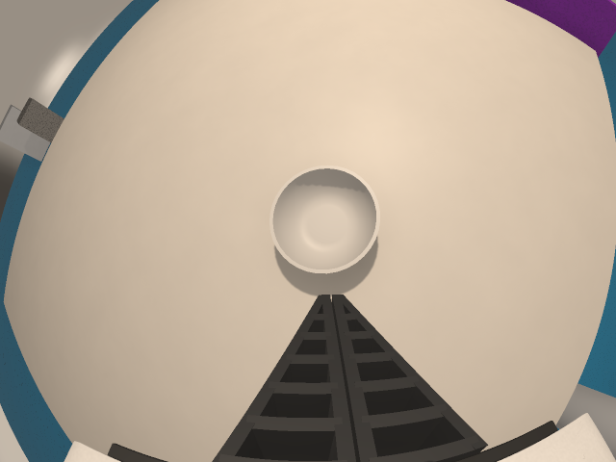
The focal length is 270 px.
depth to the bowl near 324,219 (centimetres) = 23.6
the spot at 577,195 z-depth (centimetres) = 18.5
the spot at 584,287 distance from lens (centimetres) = 16.5
